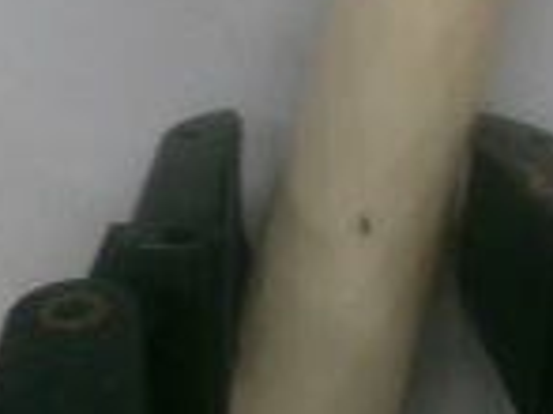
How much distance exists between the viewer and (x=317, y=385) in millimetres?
84

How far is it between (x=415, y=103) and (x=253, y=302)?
0.028 metres

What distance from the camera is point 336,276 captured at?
8.7 centimetres

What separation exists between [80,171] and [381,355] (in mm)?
51

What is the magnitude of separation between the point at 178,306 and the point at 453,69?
0.041 meters

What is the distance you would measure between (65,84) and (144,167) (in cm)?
1.7

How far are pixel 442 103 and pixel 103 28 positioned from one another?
0.053 meters

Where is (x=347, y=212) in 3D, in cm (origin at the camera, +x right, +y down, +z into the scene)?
(0.8, 0.1, 8.8)

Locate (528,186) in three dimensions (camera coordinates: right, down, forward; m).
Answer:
(0.025, -0.002, 0.082)

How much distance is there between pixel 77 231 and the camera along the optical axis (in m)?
0.112

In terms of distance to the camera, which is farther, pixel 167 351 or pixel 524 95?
pixel 524 95

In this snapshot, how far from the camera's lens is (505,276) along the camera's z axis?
86 millimetres

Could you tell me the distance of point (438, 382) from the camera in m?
0.109

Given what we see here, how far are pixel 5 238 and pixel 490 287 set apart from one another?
0.211 ft

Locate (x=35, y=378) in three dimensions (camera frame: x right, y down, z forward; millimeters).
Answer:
(-18, 13, 63)

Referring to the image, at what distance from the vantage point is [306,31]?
0.385 feet

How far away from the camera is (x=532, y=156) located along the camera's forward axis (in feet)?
0.287

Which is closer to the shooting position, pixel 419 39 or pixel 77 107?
pixel 419 39

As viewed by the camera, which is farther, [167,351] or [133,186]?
[133,186]

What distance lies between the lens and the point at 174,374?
7.7 cm

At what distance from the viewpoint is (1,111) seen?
0.115m
